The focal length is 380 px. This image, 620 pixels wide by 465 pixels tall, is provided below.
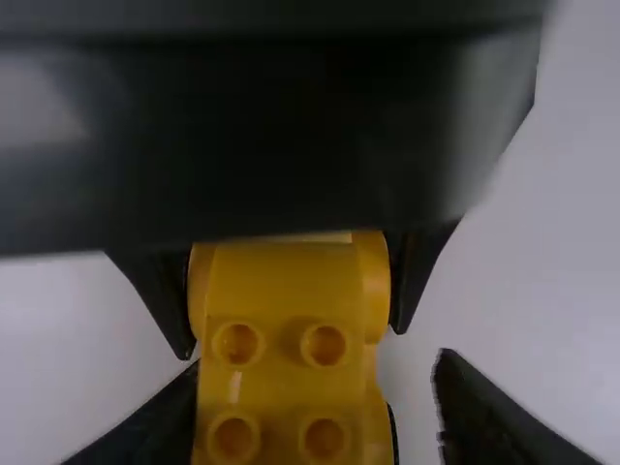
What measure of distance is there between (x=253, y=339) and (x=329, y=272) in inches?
0.77

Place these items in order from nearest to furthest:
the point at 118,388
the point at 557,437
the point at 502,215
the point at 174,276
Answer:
the point at 557,437 < the point at 174,276 < the point at 118,388 < the point at 502,215

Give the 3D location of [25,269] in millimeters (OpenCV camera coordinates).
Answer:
(-100, 11, 128)

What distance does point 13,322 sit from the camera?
12.5cm

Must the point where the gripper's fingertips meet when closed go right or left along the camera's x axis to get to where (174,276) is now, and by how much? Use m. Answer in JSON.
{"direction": "left", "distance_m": 0.038}

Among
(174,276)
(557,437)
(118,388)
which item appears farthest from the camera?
(118,388)

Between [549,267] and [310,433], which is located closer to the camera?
[310,433]

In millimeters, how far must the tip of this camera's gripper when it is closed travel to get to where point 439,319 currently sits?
58

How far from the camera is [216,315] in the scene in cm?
7.2

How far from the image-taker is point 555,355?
0.134m

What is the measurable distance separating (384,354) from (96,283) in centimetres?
10.2

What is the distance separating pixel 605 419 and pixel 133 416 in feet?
0.495

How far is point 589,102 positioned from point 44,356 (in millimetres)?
228

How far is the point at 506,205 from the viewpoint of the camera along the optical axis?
145mm

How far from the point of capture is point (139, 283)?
9.3 cm

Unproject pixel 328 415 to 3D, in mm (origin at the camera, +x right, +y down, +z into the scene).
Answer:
(2, 32, 68)

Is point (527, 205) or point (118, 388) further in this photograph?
point (527, 205)

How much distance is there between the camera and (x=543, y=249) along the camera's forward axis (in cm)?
14.2

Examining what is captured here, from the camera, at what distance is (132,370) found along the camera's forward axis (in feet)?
0.406

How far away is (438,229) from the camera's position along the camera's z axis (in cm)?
9.3

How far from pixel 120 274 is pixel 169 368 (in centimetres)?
3.6

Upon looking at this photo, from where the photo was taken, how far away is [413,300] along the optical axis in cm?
10.9

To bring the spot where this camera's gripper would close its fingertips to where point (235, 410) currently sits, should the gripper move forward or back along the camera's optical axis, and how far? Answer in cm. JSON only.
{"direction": "back", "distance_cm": 2.6}

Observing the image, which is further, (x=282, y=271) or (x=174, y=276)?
(x=174, y=276)

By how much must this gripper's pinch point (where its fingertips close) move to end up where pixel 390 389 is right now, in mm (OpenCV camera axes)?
(24, 18, 33)

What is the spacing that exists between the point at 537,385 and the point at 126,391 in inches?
5.50

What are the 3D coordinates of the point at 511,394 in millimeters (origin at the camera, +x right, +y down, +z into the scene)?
(67, 55, 130)
